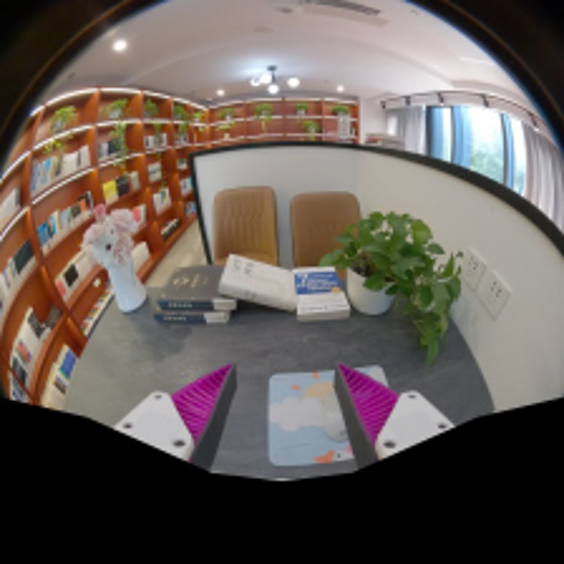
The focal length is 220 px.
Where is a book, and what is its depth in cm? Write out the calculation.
Pixel: (242, 278)
Edges: (224, 273), (292, 291)
Size in pixels = √((292 - 224)² + (291 - 273)²) = 70 px
Actual size ≈ 19.3 cm
Distance from the camera = focal length · actual size / size in pixels = 220 · 19.3 / 70 = 60.7 cm
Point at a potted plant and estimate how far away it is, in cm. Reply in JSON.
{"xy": [383, 258], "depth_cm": 37.6}
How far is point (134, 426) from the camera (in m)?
0.061
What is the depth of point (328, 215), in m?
1.100
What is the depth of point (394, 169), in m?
0.823
